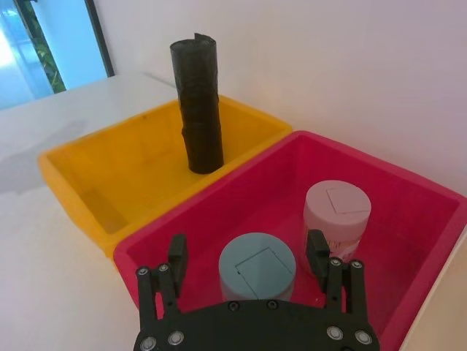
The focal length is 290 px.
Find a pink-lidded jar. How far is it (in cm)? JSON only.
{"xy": [338, 206], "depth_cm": 22.2}
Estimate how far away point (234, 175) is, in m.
0.28
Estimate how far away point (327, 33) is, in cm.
32.9
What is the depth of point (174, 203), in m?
0.25
